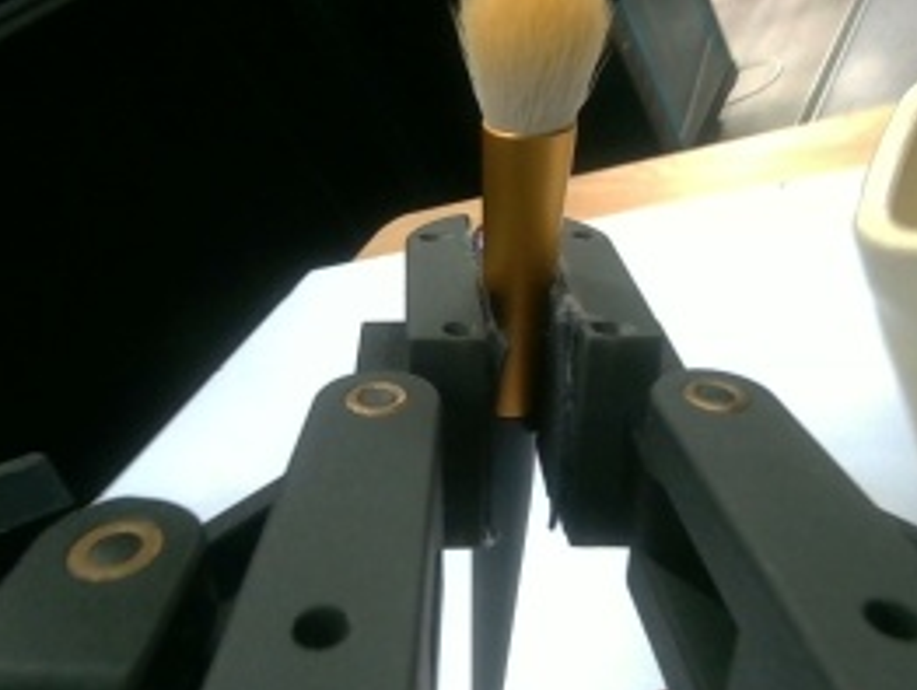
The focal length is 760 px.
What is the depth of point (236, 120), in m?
1.45
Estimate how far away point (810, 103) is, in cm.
188.5
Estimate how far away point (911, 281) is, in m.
0.16
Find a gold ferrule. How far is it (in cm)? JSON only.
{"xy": [526, 159], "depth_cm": 8.8}
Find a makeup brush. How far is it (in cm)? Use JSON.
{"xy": [533, 15], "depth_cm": 7.9}
